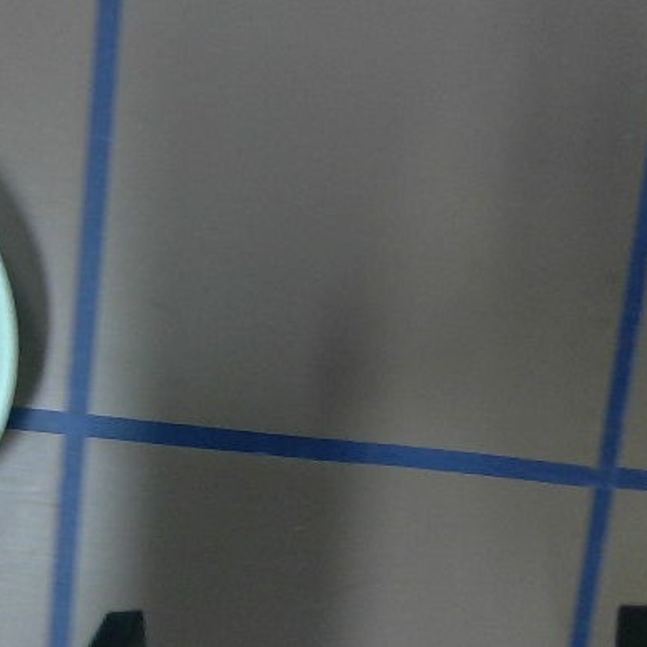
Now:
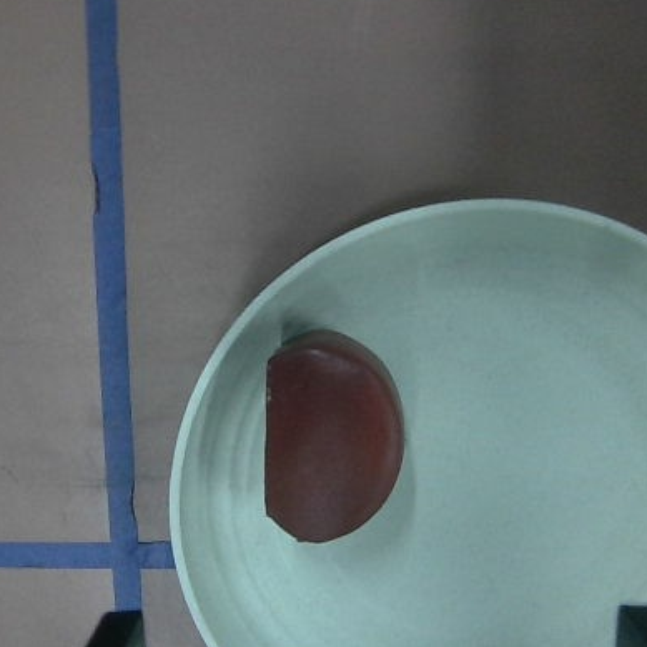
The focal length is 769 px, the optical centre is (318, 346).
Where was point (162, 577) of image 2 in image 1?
out of view
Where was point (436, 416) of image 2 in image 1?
out of view
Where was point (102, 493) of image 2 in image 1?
out of view
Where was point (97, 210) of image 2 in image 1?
out of view
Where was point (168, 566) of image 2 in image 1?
out of view
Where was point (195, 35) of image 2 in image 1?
out of view
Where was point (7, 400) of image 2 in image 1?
out of view
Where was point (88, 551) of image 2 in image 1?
out of view
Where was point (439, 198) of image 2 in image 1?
out of view
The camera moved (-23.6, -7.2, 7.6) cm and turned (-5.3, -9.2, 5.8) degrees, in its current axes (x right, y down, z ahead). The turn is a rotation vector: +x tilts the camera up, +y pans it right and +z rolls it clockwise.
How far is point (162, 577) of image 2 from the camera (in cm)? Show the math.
In image 1: out of view, so can't triangulate
Depth by eye ≈ 28.1 cm
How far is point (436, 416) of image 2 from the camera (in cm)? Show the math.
In image 1: out of view, so can't triangulate
Depth by eye ≈ 26.2 cm
